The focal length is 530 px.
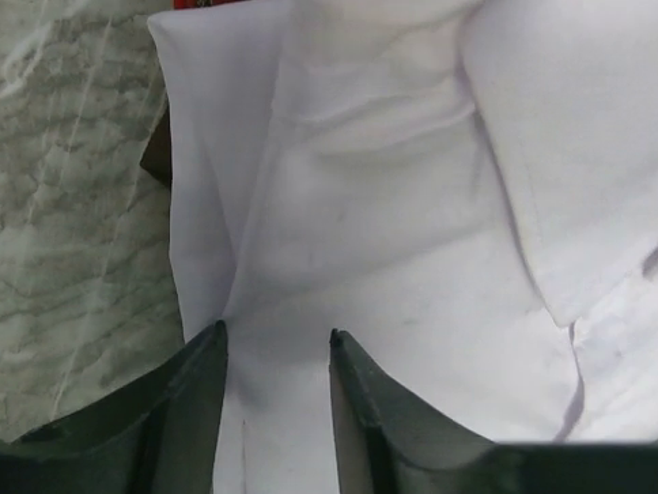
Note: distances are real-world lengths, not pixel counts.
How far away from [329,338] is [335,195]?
4.3cm

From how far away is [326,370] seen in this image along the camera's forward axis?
0.160 m

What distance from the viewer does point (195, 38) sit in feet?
0.406

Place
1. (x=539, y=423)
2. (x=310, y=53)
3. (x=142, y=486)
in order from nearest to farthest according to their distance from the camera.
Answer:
(x=142, y=486) → (x=310, y=53) → (x=539, y=423)

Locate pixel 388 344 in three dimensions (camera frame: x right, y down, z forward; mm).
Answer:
(18, 30, 165)

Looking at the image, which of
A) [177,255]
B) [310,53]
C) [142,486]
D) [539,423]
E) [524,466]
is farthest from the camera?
[539,423]

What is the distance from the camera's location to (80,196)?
14.5 centimetres

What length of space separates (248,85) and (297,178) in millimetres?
25

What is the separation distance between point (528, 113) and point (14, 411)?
0.169 m

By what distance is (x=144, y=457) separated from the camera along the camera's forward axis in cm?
7.2

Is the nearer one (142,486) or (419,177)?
(142,486)

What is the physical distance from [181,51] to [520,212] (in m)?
0.097

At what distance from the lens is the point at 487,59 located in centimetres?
13.0

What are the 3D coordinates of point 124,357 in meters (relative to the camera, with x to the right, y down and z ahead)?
(-0.067, 0.036, 0.168)

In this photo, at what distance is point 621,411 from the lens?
22.0cm

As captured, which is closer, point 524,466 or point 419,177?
point 524,466

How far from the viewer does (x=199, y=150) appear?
0.133 metres

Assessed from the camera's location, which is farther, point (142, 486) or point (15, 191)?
point (15, 191)

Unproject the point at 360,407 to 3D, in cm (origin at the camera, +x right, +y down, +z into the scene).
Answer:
(0.5, 2.7, 8.9)

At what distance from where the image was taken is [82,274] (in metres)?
0.153

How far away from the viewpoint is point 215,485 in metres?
0.163

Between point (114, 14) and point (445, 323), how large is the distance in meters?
0.127
